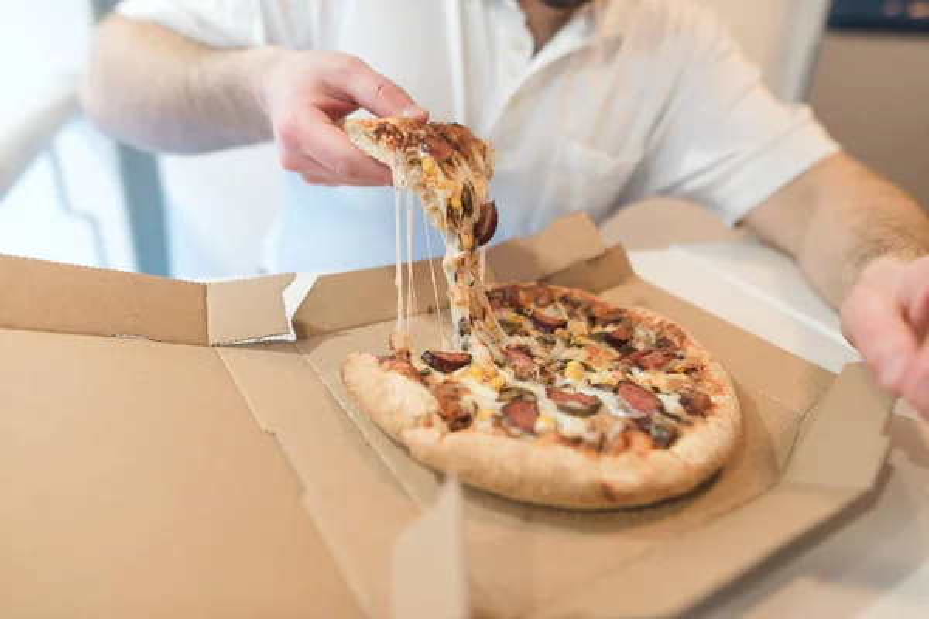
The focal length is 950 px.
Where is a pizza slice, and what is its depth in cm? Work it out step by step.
Position in the image: (448, 208)
Endpoints: (414, 121), (485, 359)
Apparent span = √((485 − 414)² + (359 − 121)²) = 248 px
Actual span ≈ 19.6 cm
Depth = focal length × actual span ÷ apparent span = 950 × 19.6 ÷ 248 = 75.1 cm
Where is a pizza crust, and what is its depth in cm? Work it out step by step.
Position in the image: (556, 457)
Endpoints: (358, 404), (733, 448)
Apparent span = √((733 − 358)² + (448 − 404)²) = 378 px
Actual span ≈ 24.4 cm
Depth = focal length × actual span ÷ apparent span = 950 × 24.4 ÷ 378 = 61.3 cm
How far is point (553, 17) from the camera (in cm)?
101.4
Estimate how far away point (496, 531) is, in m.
0.588
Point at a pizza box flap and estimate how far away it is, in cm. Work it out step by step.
Position in the image: (503, 265)
Endpoints: (296, 311), (618, 246)
Apparent span = √((618 − 296)² + (311 − 246)²) = 328 px
Actual span ≈ 31.3 cm
Depth = focal length × actual span ÷ apparent span = 950 × 31.3 ÷ 328 = 90.7 cm
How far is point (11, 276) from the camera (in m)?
0.690
